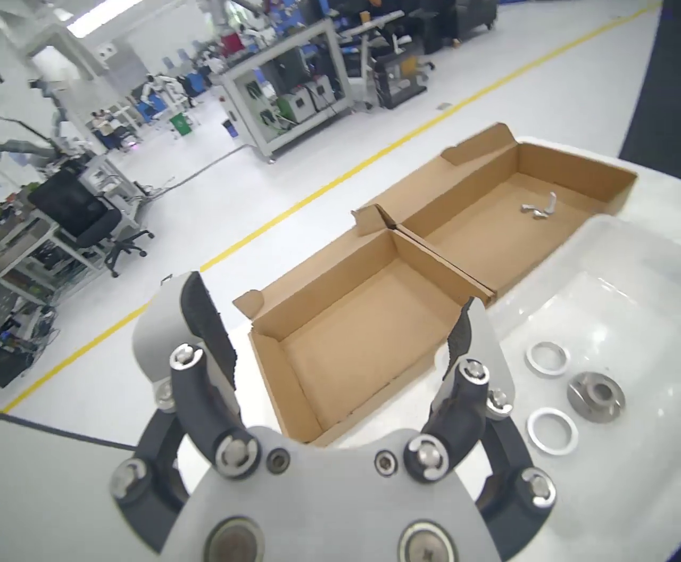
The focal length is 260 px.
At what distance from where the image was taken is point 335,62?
2.67m

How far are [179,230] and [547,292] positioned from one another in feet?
10.23

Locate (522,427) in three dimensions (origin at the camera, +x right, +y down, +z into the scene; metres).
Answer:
(0.223, 0.166, 0.282)

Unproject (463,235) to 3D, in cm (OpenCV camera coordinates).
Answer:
(25.2, -9.4, 48.1)

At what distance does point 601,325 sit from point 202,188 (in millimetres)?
3717

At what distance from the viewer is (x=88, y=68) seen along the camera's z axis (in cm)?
440.2

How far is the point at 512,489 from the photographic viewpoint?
0.06 metres

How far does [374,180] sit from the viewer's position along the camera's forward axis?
6.531 ft

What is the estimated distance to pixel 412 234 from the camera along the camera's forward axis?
43.8 cm

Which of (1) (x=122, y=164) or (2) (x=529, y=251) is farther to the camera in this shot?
(1) (x=122, y=164)

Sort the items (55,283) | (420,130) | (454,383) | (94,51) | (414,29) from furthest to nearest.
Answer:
(94,51), (55,283), (414,29), (420,130), (454,383)

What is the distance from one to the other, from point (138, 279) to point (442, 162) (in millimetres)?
2783

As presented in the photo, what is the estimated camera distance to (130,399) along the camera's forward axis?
1536 mm

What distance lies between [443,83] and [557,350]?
11.059 ft

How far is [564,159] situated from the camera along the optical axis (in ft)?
1.42

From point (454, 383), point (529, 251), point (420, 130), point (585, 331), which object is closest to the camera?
point (454, 383)

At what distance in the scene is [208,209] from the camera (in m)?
2.74

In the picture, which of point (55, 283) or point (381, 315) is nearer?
point (381, 315)

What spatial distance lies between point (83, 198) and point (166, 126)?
14.321 feet

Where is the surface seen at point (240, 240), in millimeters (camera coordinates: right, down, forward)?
(-767, -369, 2144)

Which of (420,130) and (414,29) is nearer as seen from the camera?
(420,130)

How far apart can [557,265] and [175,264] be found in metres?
2.65

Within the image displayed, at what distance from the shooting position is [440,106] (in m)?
2.35
